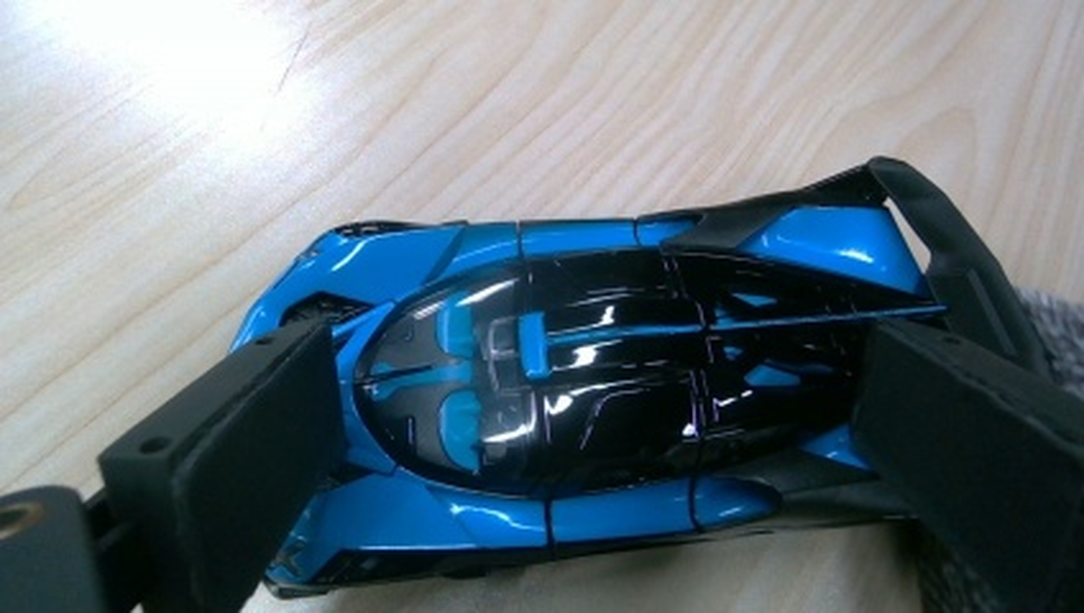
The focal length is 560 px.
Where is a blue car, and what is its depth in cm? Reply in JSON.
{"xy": [599, 366], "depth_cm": 8.7}
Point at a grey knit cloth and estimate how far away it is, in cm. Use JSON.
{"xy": [949, 578], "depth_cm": 10.2}
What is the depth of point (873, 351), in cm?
8.1
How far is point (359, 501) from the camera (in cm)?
8.2
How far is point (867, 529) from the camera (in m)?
0.112
